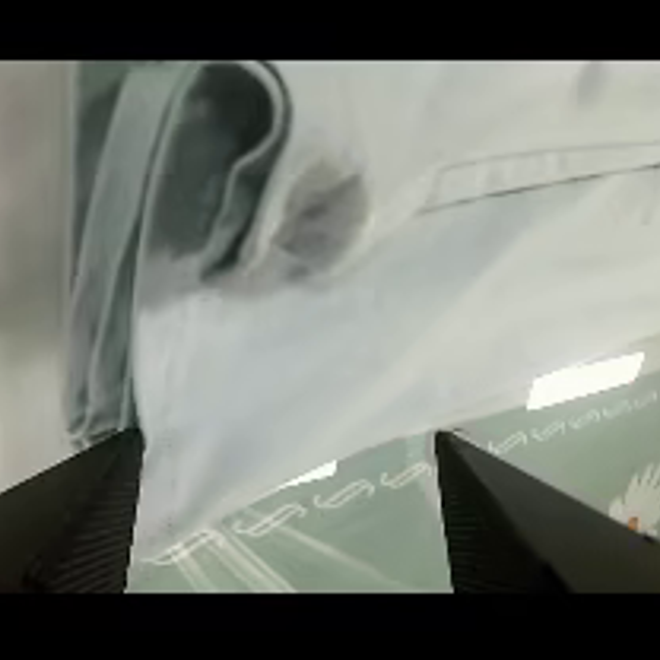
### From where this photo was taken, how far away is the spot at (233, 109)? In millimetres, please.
187 millimetres

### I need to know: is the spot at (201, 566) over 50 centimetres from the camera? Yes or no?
No

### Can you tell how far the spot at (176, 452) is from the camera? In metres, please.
0.217 metres

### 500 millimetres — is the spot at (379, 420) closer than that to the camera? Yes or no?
Yes

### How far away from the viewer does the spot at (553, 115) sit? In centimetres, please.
28.1 centimetres

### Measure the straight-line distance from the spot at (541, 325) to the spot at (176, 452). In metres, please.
0.182 metres

